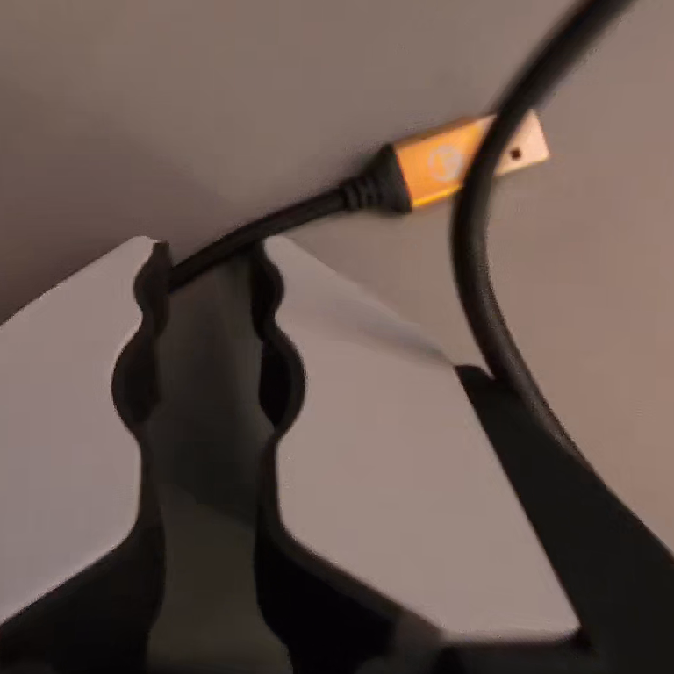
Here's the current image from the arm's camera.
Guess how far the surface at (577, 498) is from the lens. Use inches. 3.3
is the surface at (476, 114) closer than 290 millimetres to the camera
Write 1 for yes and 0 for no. 1
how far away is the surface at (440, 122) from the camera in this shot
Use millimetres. 155
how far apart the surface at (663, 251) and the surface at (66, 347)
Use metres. 0.127
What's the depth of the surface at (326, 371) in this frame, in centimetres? 9.6
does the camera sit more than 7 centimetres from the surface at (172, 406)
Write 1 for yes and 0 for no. 1
